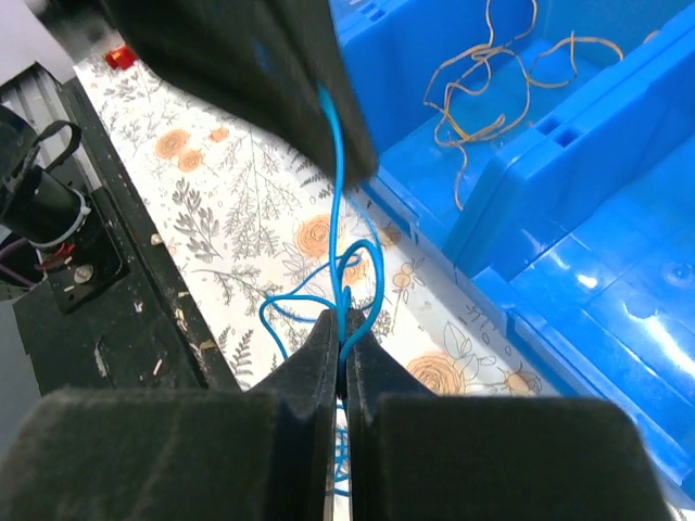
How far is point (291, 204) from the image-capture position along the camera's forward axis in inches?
14.50

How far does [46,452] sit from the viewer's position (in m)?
0.03

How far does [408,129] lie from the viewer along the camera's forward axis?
360 millimetres

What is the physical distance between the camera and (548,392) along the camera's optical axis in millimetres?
256

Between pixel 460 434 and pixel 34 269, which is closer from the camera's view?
pixel 460 434

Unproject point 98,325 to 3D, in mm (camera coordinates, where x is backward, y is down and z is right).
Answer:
(-366, 52, -216)

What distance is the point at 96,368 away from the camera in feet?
1.13

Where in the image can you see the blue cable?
[339,163]

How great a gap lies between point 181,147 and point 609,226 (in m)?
0.39

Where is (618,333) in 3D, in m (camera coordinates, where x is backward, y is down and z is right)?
(-0.257, 0.042, 0.165)

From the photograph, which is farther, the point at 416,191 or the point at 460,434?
the point at 416,191

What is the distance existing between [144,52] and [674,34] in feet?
0.80

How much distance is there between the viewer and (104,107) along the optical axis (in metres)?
0.51

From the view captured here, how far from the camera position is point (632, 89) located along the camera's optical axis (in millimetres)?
203

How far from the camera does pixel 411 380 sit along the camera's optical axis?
8.6cm

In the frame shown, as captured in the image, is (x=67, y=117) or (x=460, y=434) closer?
(x=460, y=434)

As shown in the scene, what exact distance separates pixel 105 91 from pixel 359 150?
530mm

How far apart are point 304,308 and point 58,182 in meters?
0.27
